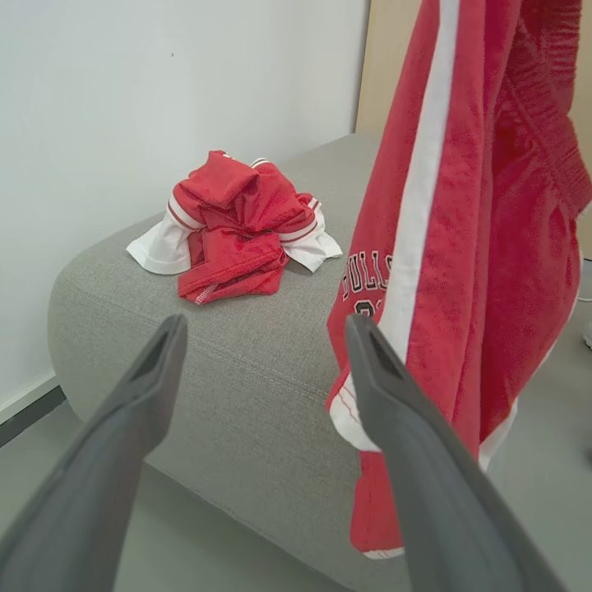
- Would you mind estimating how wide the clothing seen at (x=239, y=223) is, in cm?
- Somewhere near 14.8cm.
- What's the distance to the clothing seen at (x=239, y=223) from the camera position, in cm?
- 43.5cm, roughly.
